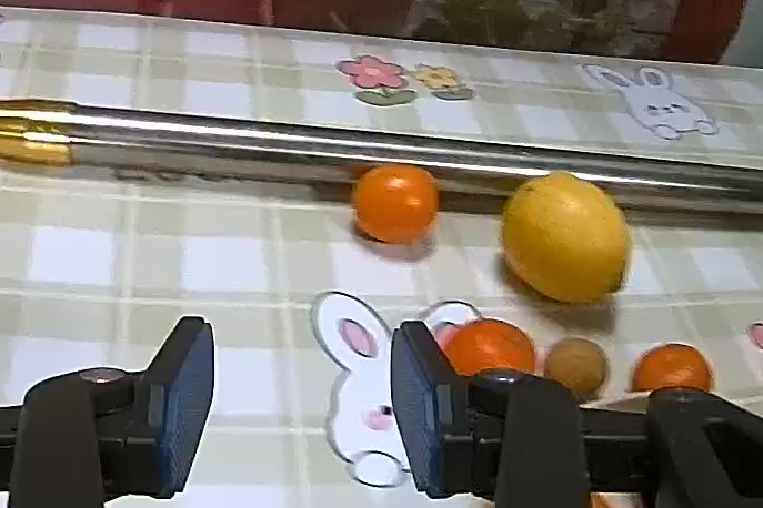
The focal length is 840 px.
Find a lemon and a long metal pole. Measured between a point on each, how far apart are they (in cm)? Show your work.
Lemon: at (566, 237), depth: about 32.1 cm
Long metal pole: at (314, 146), depth: about 36.8 cm
Offset across the image: about 10.7 cm
Depth offset = 36.8 - 32.1 = 4.7 cm
Distance = sqrt(offset across the image^2 + depth offset^2) = sqrt(10.7^2 + 4.7^2) = 11.7 cm
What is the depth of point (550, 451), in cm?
8.1
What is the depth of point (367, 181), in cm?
35.0
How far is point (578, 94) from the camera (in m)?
0.489
